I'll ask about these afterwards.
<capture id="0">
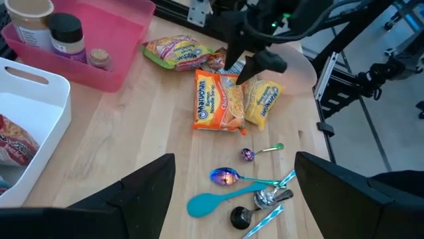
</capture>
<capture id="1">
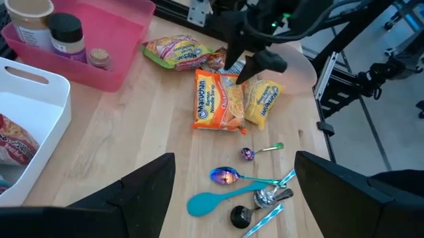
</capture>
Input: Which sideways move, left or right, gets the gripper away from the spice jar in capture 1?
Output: Right.
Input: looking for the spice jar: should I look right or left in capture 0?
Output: Left.
